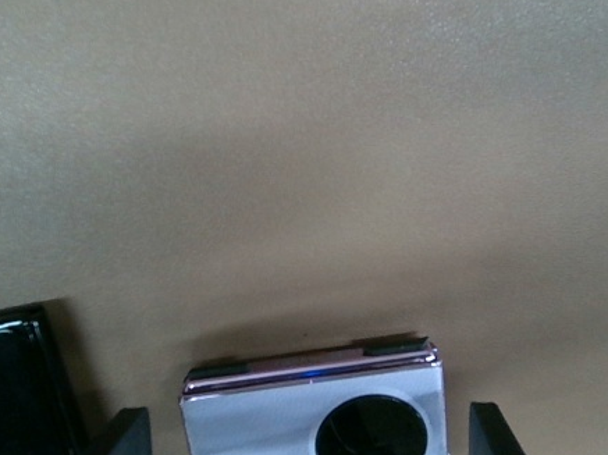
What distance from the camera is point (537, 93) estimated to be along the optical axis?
14.6 centimetres

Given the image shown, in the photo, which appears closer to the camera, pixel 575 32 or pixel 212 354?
pixel 575 32

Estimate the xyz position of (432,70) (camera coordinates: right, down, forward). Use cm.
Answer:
(3.5, -4.3, 14.4)

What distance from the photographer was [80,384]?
16.9 centimetres

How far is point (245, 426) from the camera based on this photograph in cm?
16.1

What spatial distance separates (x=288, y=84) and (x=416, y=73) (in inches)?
1.38

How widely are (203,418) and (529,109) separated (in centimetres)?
12.9

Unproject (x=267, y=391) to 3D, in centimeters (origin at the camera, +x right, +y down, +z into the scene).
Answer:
(-1.0, 4.7, 15.8)

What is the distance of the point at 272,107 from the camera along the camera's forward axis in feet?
0.482

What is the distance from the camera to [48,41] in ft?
0.467

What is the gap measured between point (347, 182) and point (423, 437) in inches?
3.17

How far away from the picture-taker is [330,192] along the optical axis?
0.153 meters

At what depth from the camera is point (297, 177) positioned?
5.99 inches

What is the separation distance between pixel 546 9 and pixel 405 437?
0.130m

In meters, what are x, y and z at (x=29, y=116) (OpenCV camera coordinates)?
(-0.072, -0.030, 0.147)

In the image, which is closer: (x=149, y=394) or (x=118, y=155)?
(x=118, y=155)

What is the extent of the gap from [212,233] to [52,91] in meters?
0.056

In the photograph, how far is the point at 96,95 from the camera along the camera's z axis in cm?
14.6

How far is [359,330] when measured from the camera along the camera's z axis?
165mm

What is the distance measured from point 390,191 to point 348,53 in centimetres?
4.0
